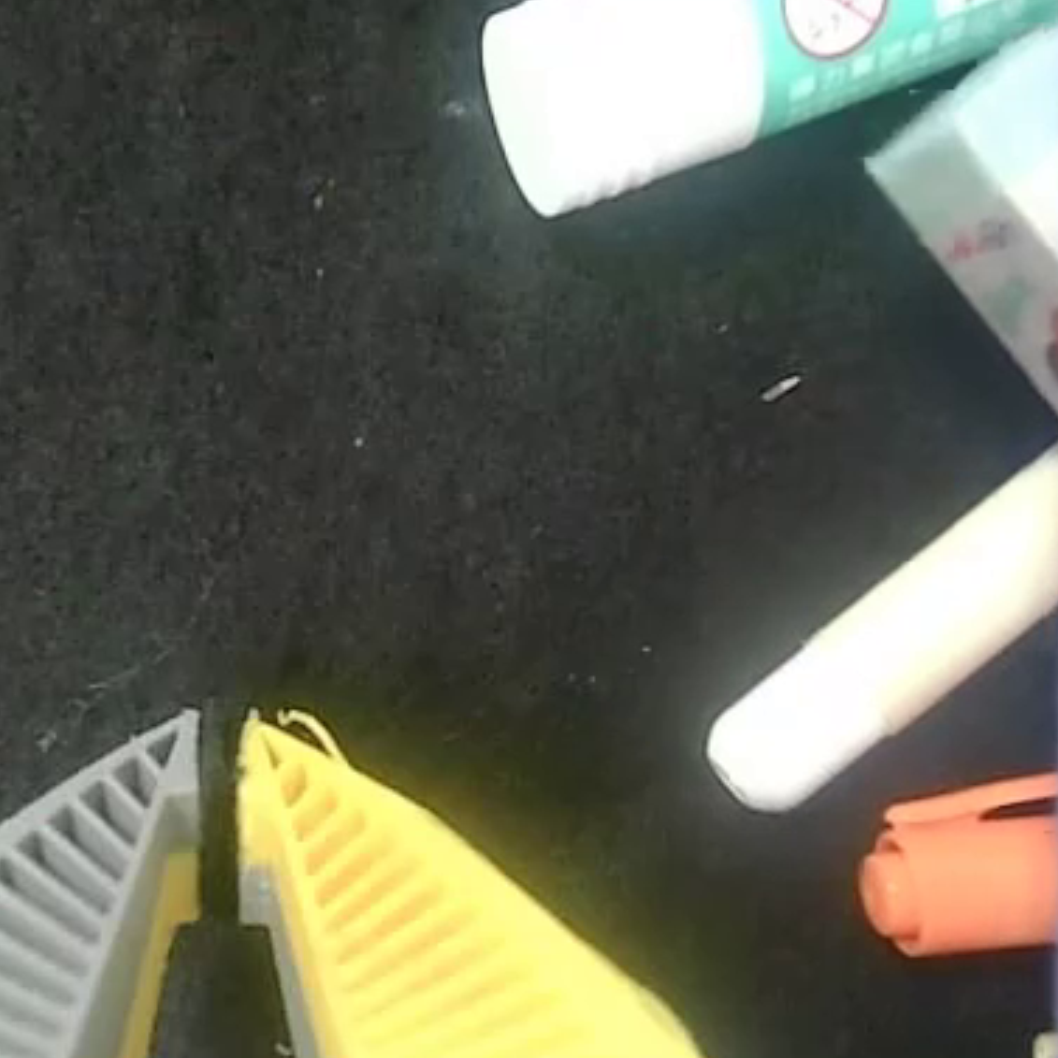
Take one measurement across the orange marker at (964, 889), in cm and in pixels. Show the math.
Real span ≈ 1.8 cm
Edge pixels: (957, 788), (970, 953)
Span in pixels = √((970 − 957)² + (953 − 788)²) = 166 px
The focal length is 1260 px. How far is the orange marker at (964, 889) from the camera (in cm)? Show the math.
Distance = focal length × real span ÷ span in pixels = 1260 × 1.8 ÷ 166 = 13.7 cm
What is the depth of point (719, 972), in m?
0.145
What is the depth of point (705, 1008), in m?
0.144
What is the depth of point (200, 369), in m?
0.155
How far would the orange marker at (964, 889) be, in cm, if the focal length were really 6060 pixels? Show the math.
Distance = focal length × real span ÷ span in pixels = 6060 × 1.8 ÷ 166 = 65.7 cm
